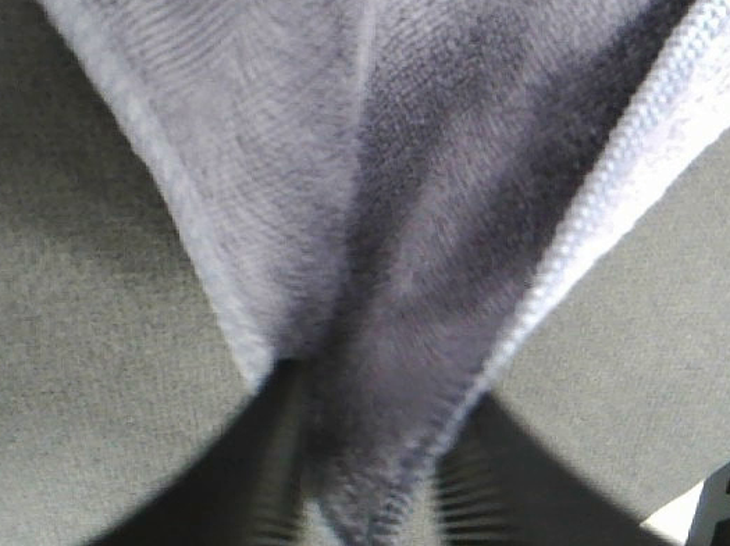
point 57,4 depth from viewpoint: 3.9 inches
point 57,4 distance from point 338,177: 2.0 inches
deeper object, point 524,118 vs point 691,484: Point 691,484
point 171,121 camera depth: 4.3 inches
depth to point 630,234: 6.2 inches
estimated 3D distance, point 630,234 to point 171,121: 4.1 inches
